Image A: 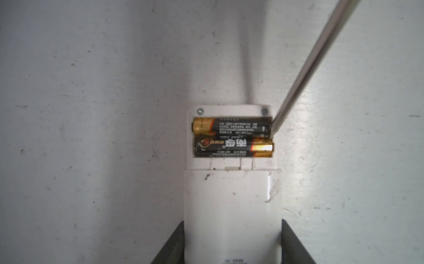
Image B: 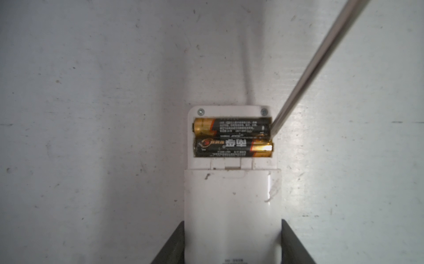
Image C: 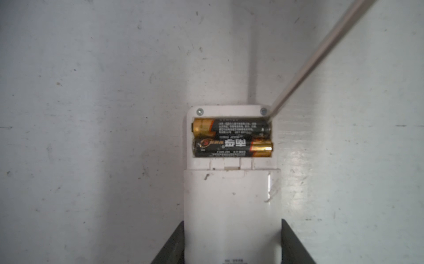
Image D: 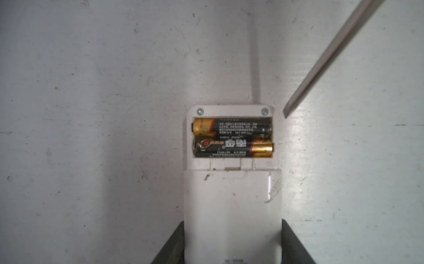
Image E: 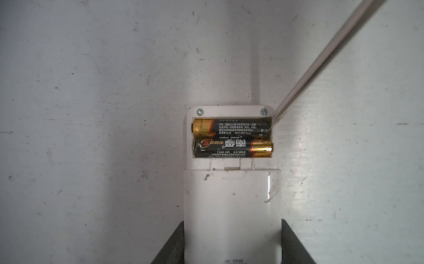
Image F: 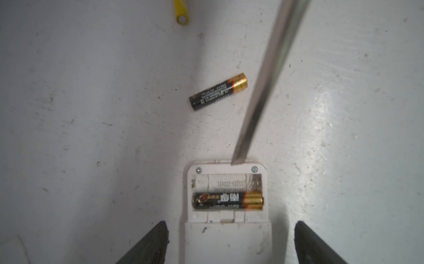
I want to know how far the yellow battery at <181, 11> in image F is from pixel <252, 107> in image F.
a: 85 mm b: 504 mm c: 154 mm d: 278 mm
a
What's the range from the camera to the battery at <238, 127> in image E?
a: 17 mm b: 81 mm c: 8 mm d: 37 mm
b
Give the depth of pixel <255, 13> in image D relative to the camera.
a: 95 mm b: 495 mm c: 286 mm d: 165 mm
a
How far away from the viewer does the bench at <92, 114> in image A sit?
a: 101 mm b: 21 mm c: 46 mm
a
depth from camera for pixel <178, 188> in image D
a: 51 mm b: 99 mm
b
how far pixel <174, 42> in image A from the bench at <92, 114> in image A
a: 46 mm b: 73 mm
b
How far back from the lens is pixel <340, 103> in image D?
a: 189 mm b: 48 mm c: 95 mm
c
